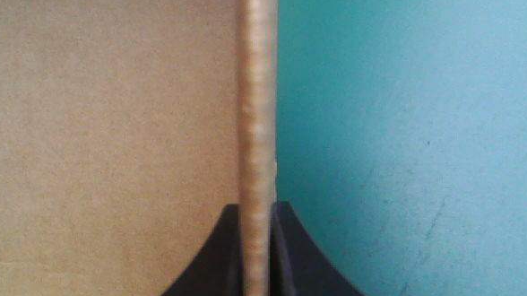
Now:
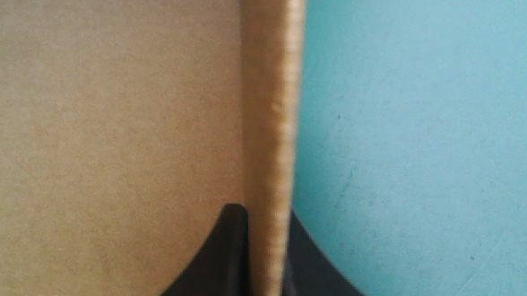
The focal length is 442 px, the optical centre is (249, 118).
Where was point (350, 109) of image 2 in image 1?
[433, 134]
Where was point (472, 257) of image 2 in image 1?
out of view
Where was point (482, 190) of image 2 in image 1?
out of view
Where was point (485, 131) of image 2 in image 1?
out of view
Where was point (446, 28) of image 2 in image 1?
out of view
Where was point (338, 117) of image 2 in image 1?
[419, 141]
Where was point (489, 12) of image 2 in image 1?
out of view
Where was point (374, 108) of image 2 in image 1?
[458, 133]
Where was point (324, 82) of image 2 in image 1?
[404, 106]
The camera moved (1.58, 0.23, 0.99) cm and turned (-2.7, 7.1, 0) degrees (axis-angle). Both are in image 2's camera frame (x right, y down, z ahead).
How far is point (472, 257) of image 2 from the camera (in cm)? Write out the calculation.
Match in image 1: out of view, so can't triangulate
Depth ~ 25.5 cm
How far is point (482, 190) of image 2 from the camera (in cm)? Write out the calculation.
Match in image 1: out of view, so can't triangulate
Depth ~ 26.5 cm
